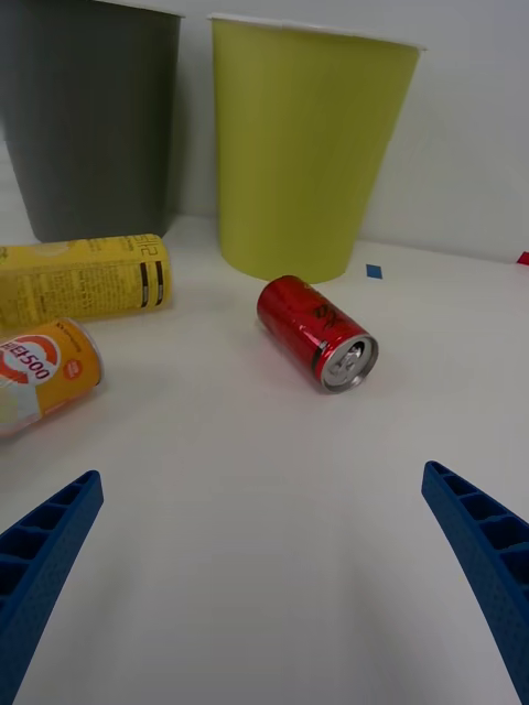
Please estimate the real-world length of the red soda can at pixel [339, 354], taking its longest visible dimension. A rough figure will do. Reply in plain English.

I make the red soda can at pixel [339, 354] about 0.11 meters.

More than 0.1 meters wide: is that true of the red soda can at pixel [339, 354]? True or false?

false

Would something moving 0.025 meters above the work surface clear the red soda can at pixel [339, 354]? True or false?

false

